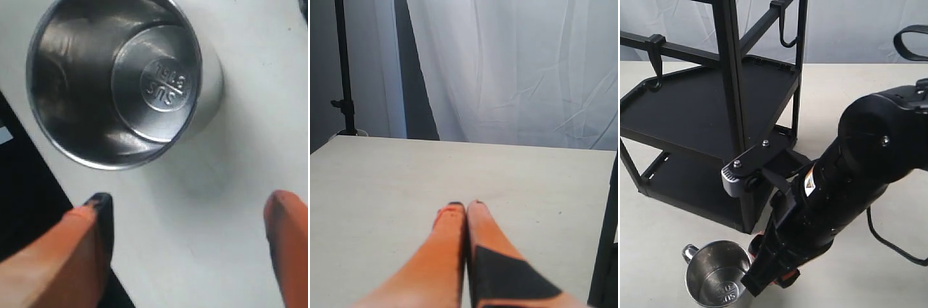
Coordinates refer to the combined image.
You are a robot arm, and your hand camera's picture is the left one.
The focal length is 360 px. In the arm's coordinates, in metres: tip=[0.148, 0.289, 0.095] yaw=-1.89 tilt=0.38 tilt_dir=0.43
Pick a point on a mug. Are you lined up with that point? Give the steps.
Mug: pixel (122, 73)
Where the gripper would land: (235, 164)
Error right in the picture ≈ -0.068 m
Error up in the picture ≈ 0.053 m
Picture right, in the arm's axes = (cos(yaw), sin(yaw)) = (cos(-1.89), sin(-1.89)) = (-0.314, -0.949)
Picture up, in the arm's axes = (-sin(yaw), cos(yaw)) = (0.949, -0.314)
Move = error right × picture right + error up × picture up = -0.068 × (-0.314, -0.949) + 0.053 × (0.949, -0.314) = (0.072, 0.048) m
Target = tip + move = (0.148, 0.289) + (0.072, 0.048) = (0.220, 0.337) m
Length of the move = √(0.072² + 0.048²) = 0.087 m
Lined up (within 0.02 m)? 0.087 ≥ 0.02, so no
